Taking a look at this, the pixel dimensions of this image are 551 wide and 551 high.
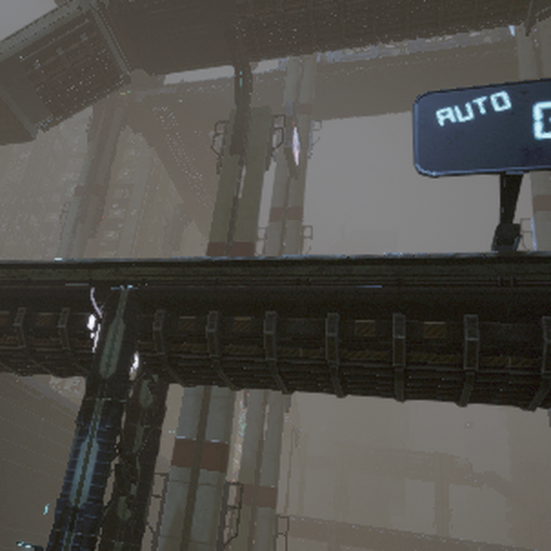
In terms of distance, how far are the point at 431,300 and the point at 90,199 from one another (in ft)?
118

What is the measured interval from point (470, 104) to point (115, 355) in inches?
368

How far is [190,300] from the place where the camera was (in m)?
13.6

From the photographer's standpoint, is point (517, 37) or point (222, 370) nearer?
point (222, 370)

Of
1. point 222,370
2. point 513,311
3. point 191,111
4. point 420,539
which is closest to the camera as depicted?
point 513,311

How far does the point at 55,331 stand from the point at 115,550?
18.9ft

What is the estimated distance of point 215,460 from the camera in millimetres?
21950

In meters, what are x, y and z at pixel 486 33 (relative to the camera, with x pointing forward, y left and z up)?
(49.89, -15.98, 18.99)

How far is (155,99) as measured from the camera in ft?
163

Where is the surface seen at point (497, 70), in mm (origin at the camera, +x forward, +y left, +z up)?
(45581, -15354, 14705)

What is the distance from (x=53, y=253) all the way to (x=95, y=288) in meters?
54.2

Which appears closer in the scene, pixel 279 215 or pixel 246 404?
pixel 246 404

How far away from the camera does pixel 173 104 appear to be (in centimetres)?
5014

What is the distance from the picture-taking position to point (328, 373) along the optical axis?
13510 mm

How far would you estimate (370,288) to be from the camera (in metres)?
12.8

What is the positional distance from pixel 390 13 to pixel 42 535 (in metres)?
32.1

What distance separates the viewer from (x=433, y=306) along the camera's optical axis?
1260cm

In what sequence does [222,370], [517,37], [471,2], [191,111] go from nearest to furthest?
[222,370]
[471,2]
[517,37]
[191,111]

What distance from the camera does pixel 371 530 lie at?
64124 mm

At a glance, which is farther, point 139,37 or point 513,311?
point 139,37

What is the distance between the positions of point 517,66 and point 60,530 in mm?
44408

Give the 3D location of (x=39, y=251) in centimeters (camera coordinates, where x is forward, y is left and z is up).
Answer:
(6721, 2904, 287)

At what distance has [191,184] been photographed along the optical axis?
59180 millimetres
